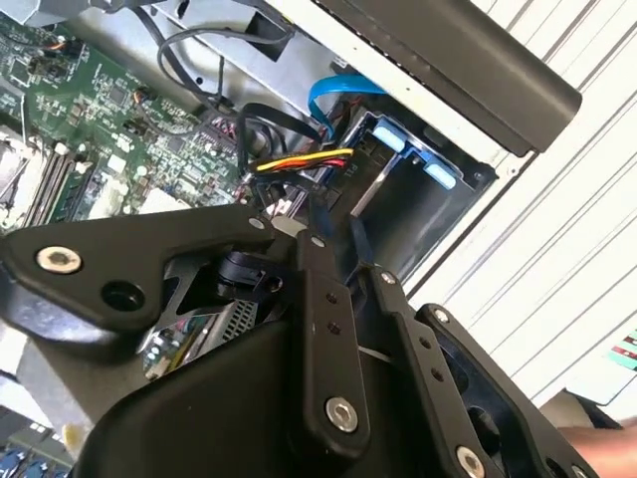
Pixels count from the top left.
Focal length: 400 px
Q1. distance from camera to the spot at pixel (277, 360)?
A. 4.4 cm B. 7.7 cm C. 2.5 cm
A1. B

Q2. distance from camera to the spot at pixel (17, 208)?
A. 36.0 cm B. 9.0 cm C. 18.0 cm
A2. A

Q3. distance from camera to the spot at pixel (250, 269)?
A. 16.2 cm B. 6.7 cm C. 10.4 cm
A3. C

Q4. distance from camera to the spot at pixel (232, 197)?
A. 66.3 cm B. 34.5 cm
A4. B

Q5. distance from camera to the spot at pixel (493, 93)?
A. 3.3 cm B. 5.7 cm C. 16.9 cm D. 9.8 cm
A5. C

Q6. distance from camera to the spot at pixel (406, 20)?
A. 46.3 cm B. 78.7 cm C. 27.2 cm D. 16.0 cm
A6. D

